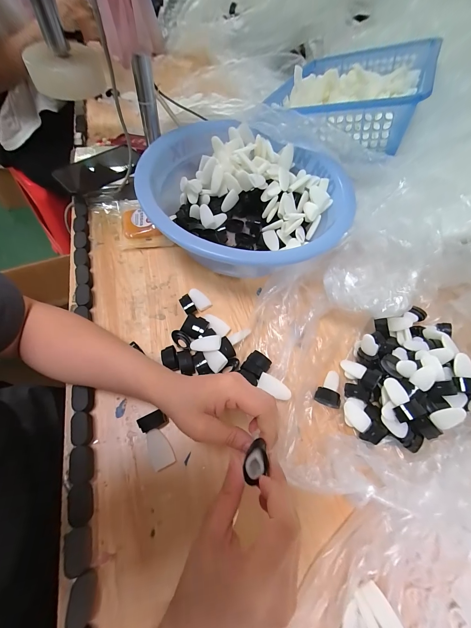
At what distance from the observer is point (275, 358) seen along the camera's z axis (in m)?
0.375

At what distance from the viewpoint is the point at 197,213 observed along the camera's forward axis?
1.569ft

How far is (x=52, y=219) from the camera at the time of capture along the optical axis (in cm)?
90.3

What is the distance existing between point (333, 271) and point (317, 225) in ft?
0.444

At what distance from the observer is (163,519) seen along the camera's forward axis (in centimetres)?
27.5

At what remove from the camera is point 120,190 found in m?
0.483

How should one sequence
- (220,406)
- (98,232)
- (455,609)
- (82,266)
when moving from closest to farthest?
(220,406)
(455,609)
(82,266)
(98,232)

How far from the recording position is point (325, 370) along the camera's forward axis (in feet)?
1.243

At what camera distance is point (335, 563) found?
0.262 meters

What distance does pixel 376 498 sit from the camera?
0.275 metres

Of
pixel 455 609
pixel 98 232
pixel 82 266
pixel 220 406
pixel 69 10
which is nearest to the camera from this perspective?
pixel 220 406

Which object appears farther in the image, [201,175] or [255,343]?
[201,175]

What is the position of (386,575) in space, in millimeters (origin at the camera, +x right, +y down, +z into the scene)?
(154, 267, 260)

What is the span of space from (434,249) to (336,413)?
0.852 feet

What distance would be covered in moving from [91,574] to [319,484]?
0.248m

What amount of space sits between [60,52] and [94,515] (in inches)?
23.66

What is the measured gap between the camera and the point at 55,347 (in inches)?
11.13

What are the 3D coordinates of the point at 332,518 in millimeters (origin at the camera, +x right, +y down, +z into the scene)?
(111, 235, 293)

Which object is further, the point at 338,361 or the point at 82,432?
the point at 338,361

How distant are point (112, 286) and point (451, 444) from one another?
50.0 centimetres

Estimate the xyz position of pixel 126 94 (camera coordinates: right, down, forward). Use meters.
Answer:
(-0.290, -0.585, 0.678)

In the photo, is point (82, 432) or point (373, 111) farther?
point (373, 111)

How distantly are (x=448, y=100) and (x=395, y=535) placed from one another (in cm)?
71.2
